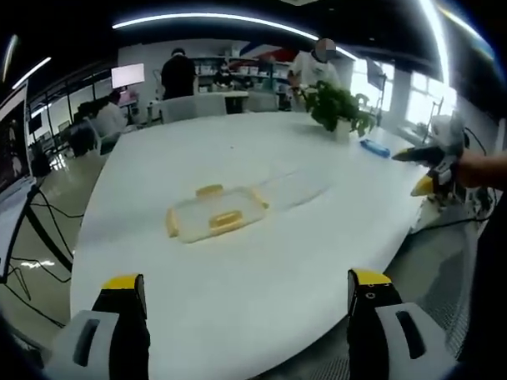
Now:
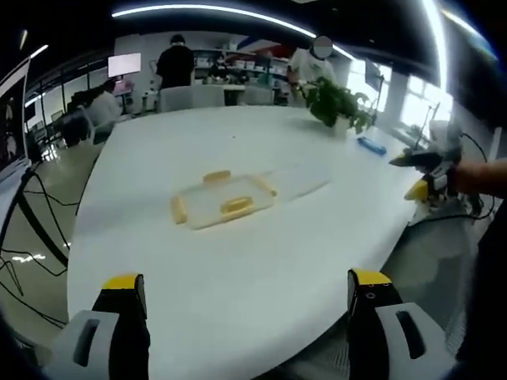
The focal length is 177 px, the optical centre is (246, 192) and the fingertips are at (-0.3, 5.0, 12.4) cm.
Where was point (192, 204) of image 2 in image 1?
[186, 218]
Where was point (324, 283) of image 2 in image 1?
[323, 290]
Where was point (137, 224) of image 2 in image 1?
[135, 237]
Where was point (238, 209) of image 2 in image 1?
[228, 223]
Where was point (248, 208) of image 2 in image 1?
[238, 222]
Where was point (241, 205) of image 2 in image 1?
[230, 219]
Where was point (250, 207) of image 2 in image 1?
[240, 221]
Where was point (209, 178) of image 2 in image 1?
[202, 192]
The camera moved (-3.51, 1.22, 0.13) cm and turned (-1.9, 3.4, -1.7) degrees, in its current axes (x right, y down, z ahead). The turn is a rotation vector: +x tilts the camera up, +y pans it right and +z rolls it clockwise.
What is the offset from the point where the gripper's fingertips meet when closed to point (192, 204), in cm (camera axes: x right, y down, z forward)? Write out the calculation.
Same point in image 1: (186, 218)
Lens distortion: too large to triangulate
Depth ≈ 32.6 cm
Right of the camera ≈ -10.1 cm
Down from the camera ≈ 2.4 cm
Offset = (right, down, depth) - fingertips = (-10.1, 2.4, 32.6) - (-0.3, 5.0, 12.4) = (-9.8, -2.6, 20.2) cm
Between the fingers? no
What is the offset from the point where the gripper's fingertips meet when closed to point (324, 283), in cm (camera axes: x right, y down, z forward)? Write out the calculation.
Same point in image 1: (323, 290)
Lens distortion: too large to triangulate
Depth ≈ 21.7 cm
Right of the camera ≈ 11.6 cm
Down from the camera ≈ 13.5 cm
Offset = (right, down, depth) - fingertips = (11.6, 13.5, 21.7) - (-0.3, 5.0, 12.4) = (11.9, 8.5, 9.3) cm
Between the fingers? no
